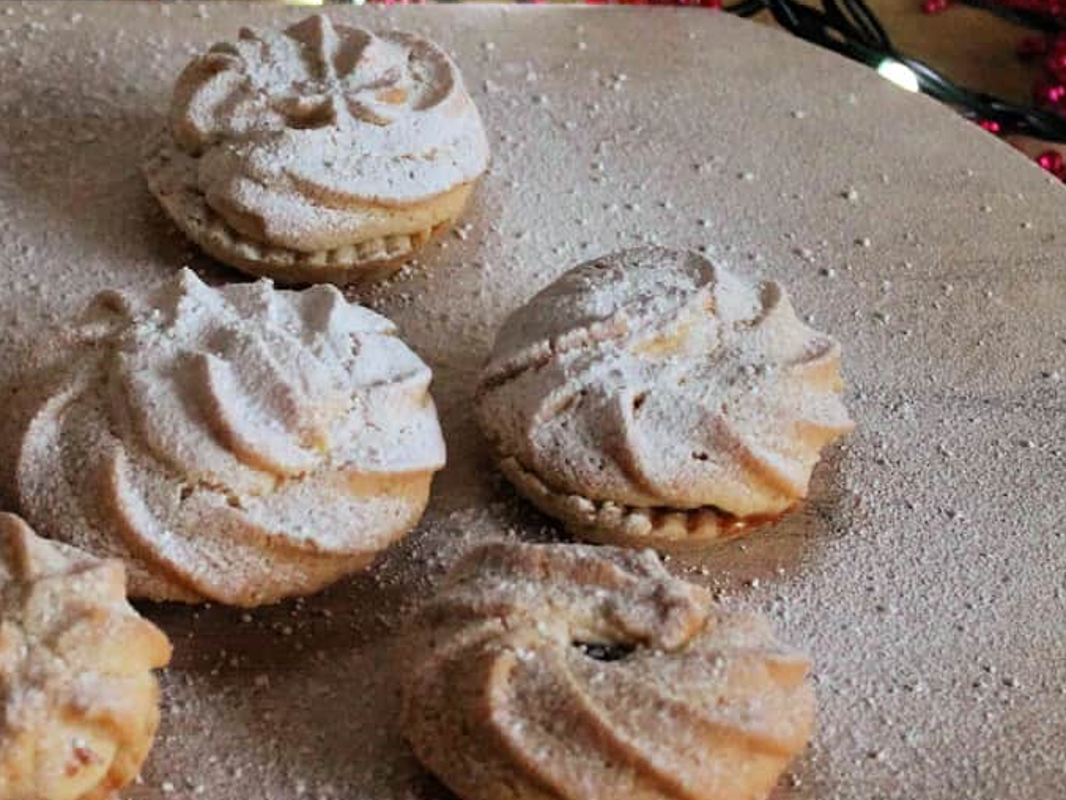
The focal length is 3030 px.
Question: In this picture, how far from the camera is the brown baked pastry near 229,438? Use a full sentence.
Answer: The distance between the lens and the brown baked pastry near 229,438 is 20.0 inches.

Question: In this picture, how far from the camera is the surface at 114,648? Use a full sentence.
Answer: The distance between the lens and the surface at 114,648 is 19.0 inches.

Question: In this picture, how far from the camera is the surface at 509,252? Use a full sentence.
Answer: The distance between the lens and the surface at 509,252 is 23.2 inches.

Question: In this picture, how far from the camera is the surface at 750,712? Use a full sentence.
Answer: The distance between the lens and the surface at 750,712 is 18.9 inches.

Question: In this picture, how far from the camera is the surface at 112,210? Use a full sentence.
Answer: The distance between the lens and the surface at 112,210 is 23.6 inches.

